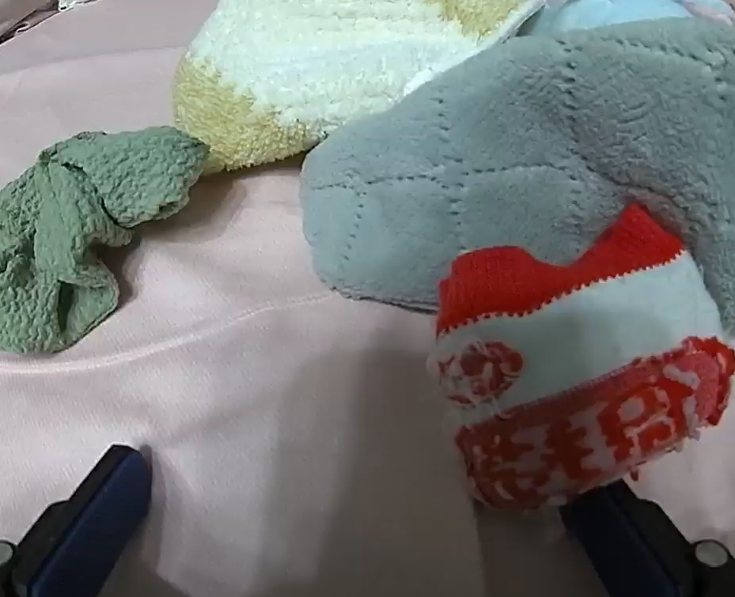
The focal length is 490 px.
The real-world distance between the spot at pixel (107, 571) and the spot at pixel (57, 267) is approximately 8 centimetres.
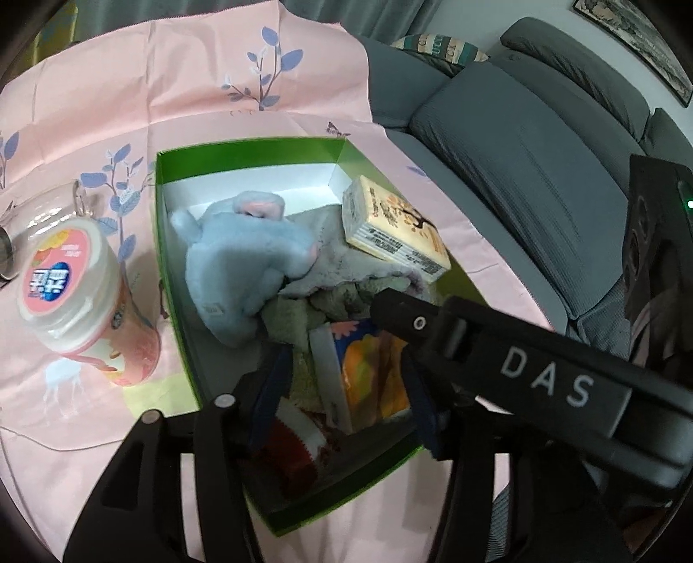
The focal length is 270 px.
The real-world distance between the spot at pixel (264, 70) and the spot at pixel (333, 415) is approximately 52 centimetres.
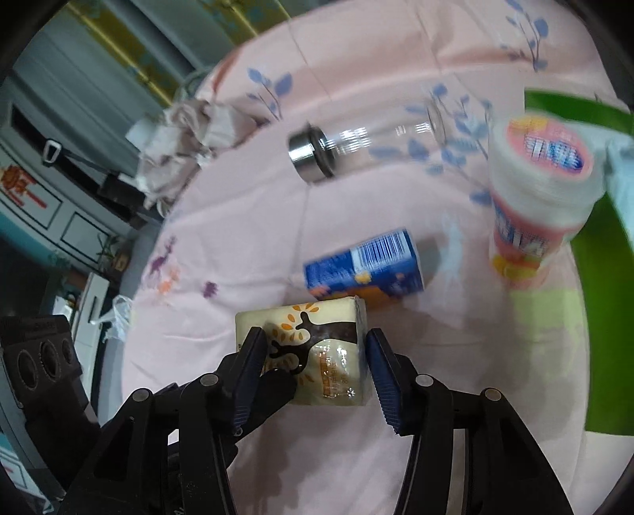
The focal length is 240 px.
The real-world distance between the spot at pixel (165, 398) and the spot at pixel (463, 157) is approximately 29 centimetres.
